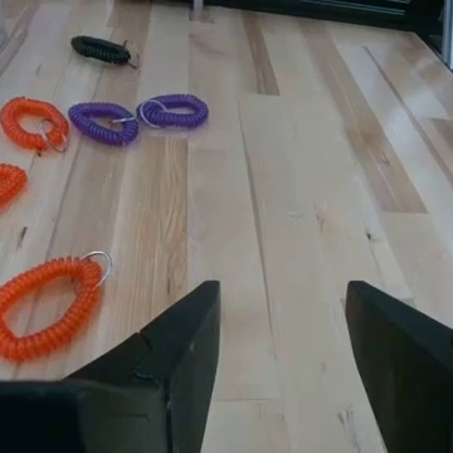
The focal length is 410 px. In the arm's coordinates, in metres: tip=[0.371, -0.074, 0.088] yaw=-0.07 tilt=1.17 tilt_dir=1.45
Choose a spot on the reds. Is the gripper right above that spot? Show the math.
Reds: pixel (39, 308)
Spot straight below the gripper: (247, 443)
Gap right in the picture ~ -0.108 m
Gap up in the picture ~ 0.059 m
Picture right, in the arm's axes = (cos(yaw), sin(yaw)) = (cos(-0.07), sin(-0.07)) = (0.998, -0.070)
Picture up, in the arm's axes = (-sin(yaw), cos(yaw)) = (0.070, 0.998)
Move = gap right * picture right + gap up * picture up = -0.108 * (0.998, -0.070) + 0.059 * (0.070, 0.998) = (-0.104, 0.066) m
New position = tip + move = (0.371, -0.074) + (-0.104, 0.066) = (0.267, -0.008) m
Length of the move = sqrt((-0.104)**2 + 0.066**2) = 0.123 m
Lined up (within 0.02 m)? 0.123 >= 0.02, so no
